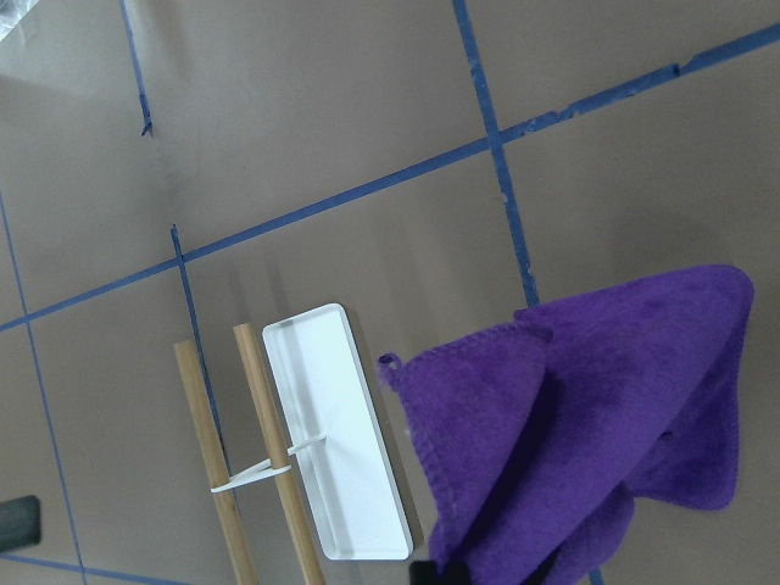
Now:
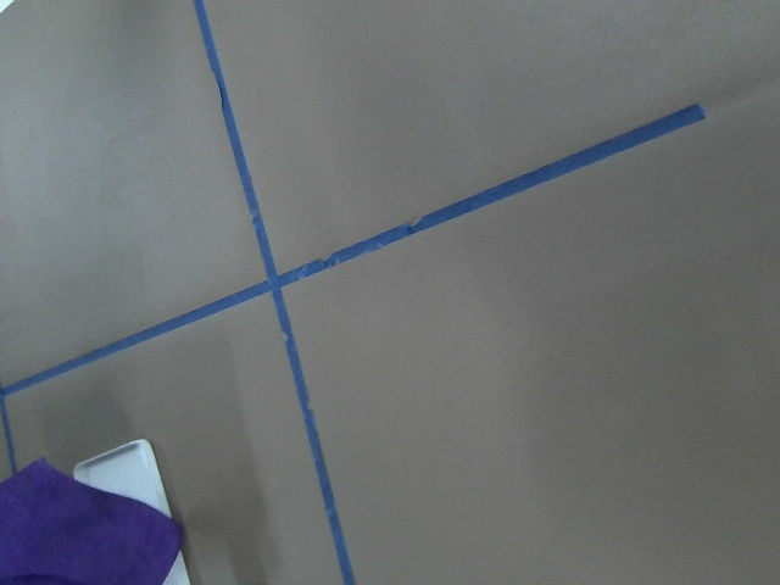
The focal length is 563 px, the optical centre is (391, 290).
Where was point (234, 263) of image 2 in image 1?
[447, 120]
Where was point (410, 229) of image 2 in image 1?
[676, 71]
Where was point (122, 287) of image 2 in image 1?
[314, 150]
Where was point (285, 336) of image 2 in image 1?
[505, 198]
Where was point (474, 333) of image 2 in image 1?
[751, 189]
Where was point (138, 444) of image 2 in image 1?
[331, 308]
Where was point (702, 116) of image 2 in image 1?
out of view
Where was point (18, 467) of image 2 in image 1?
[201, 330]
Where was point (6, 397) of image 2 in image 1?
[186, 263]
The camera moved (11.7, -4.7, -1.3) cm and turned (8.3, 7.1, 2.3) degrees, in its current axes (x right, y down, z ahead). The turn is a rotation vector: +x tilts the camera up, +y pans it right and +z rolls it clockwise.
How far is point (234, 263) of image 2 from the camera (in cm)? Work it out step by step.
Same point in image 1: (447, 120)
Lens distortion: small
Without the rotation = (447, 120) rotated by (-8.3, -7.1, -2.3) degrees = (371, 206)
Shift in x = 371 - 234 = 137 px
Pixels from centre = 371 - 391 = -20 px
Depth = (focal length × move right - pixels from centre × move ahead) / shift = (563 × 11.7 - (-20) × (-1.3)) / 137 = (6587.1 - 26) / 137 = 6561.1 / 137 = 47.9 cm
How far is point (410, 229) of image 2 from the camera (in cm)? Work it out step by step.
Same point in image 1: (676, 71)
Lens distortion: small
Without the rotation = (676, 71) rotated by (-8.3, -7.1, -2.3) degrees = (577, 160)
Shift in x = 577 - 410 = 167 px
Pixels from centre = 577 - 391 = 186 px
Depth = (focal length × move right - pixels from centre × move ahead) / shift = (563 × 11.7 - 186 × (-1.3)) / 167 = (6587.1 - (-241.8)) / 167 = 6828.9 / 167 = 40.9 cm
